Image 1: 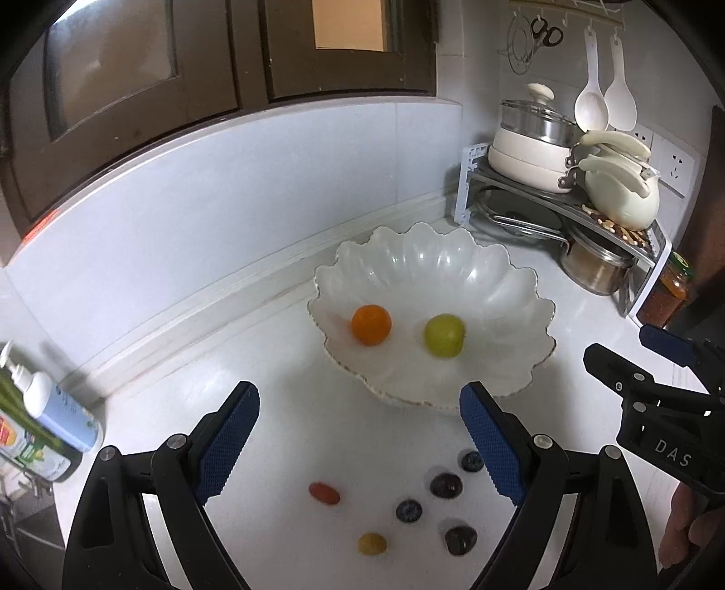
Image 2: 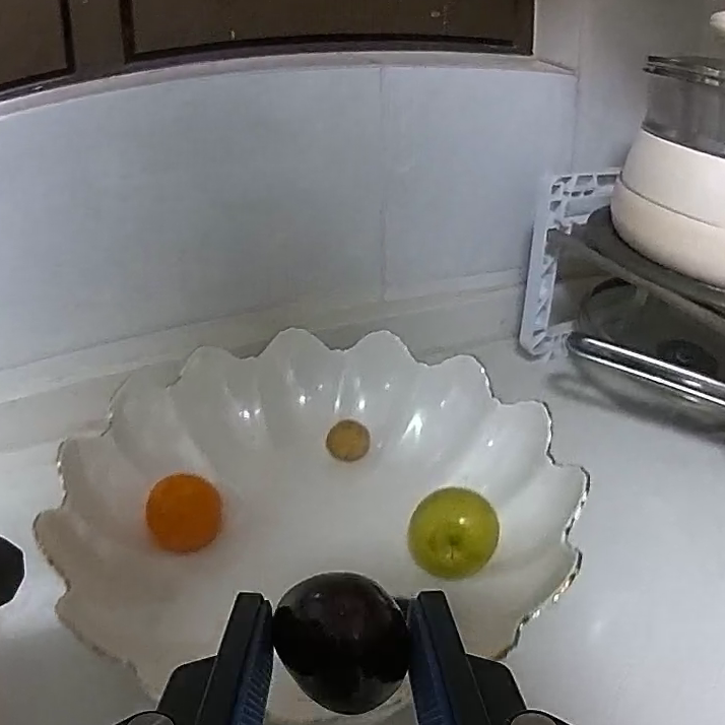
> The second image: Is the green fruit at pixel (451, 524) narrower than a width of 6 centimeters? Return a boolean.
true
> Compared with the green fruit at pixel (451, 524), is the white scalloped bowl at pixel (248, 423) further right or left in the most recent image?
left
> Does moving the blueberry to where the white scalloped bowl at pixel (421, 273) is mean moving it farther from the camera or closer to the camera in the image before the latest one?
farther
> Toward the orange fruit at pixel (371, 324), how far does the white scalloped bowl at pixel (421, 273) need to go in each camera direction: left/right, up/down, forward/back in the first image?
left 7.6 centimeters / down 6.7 centimeters / back 8.5 centimeters
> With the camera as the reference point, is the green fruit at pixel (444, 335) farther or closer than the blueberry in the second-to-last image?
farther
